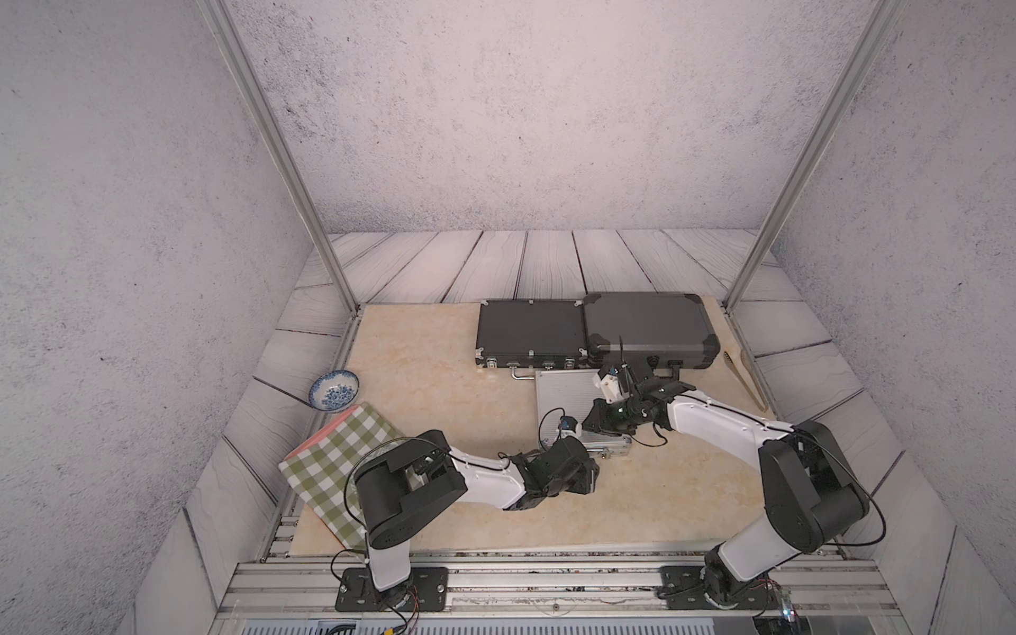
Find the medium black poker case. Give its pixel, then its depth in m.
(523, 336), 1.078 m
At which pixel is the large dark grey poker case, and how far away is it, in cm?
(637, 326), 109.3 cm
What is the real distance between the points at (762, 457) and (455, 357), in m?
0.79
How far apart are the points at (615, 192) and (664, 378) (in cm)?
49.2
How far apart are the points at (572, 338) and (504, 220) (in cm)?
36.3
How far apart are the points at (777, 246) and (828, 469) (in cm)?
76.9
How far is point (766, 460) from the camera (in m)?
0.46
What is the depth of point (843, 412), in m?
0.85
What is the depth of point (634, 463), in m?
0.91
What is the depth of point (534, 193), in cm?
99.8
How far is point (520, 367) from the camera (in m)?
1.07
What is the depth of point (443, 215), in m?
1.04
